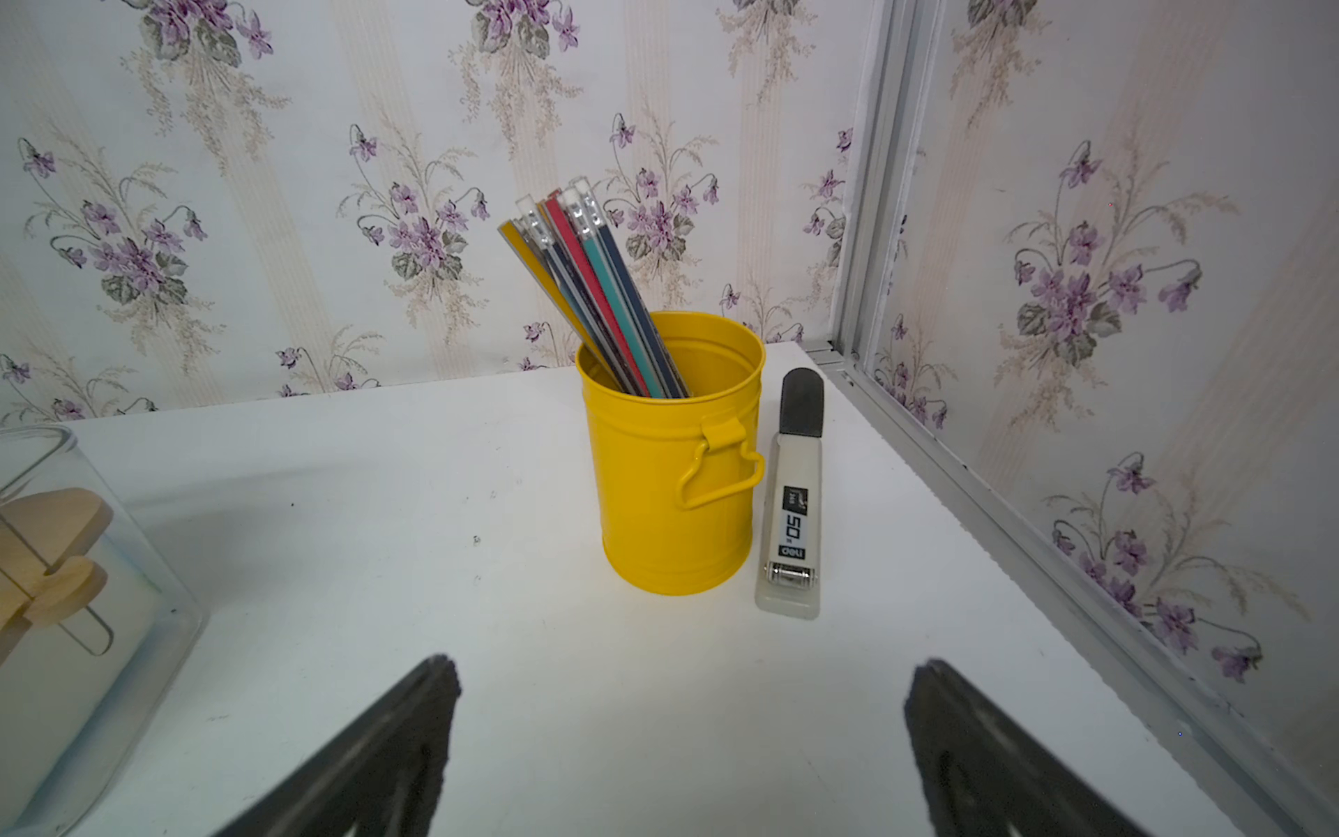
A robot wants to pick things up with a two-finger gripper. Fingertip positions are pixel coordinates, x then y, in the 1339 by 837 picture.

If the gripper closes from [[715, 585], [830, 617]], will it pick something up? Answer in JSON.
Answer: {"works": false, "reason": "off_balance"}

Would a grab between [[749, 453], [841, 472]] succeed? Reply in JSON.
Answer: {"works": true}

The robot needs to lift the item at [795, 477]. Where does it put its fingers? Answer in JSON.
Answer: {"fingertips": [[738, 451], [854, 475]]}

